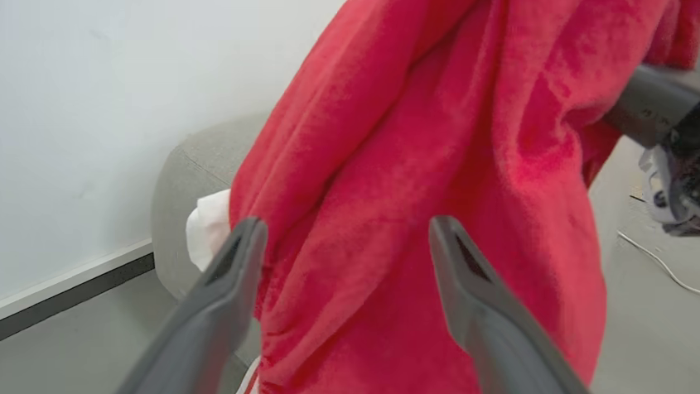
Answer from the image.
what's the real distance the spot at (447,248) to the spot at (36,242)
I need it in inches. approx. 27.1 inches
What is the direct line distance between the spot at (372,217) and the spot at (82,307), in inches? approx. 29.9 inches
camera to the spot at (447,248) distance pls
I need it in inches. approx. 3.7 inches
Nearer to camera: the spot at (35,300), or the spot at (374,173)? the spot at (374,173)
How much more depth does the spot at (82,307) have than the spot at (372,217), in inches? approx. 22.0 inches
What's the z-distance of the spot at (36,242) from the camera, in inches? approx. 22.6 inches
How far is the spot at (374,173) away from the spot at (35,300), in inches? approx. 28.0 inches
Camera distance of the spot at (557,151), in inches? approx. 4.7 inches
